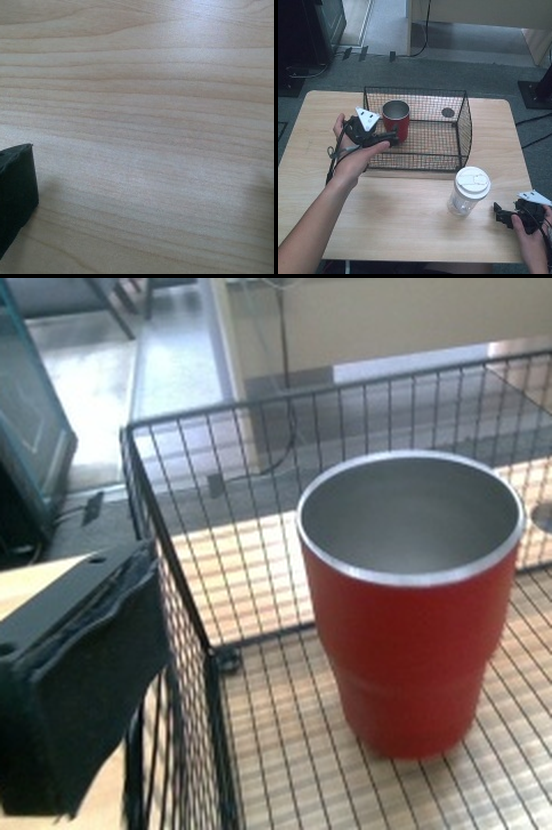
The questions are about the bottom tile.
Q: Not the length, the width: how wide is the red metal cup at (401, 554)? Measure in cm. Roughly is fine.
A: 7 cm or so.
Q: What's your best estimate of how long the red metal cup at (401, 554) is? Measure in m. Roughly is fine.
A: Around 0.15 m long.
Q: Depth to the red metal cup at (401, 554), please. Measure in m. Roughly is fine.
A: 0.25 m, roughly.
